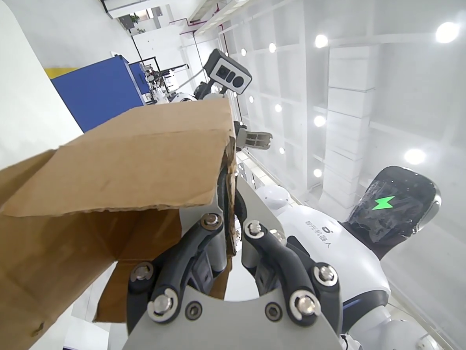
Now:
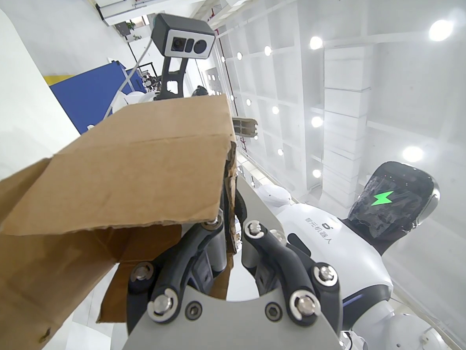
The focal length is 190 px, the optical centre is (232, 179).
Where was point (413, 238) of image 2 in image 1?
[412, 241]
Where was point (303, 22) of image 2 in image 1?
[308, 20]
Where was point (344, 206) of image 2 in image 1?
[344, 207]
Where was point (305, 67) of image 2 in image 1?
[309, 65]
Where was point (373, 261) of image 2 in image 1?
[372, 266]
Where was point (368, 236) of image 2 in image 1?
[368, 240]
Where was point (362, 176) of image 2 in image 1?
[363, 177]
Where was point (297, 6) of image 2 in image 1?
[304, 3]
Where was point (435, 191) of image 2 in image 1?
[437, 197]
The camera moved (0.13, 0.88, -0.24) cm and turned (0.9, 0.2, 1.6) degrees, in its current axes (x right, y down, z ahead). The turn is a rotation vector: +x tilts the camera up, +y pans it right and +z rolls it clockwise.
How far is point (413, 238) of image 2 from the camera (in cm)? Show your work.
In image 1: (412, 241)
Lens distortion: too large to triangulate
Depth ≈ 380.9 cm
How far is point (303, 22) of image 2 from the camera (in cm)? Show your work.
In image 1: (308, 20)
Lens distortion: too large to triangulate
Depth ≈ 401.6 cm
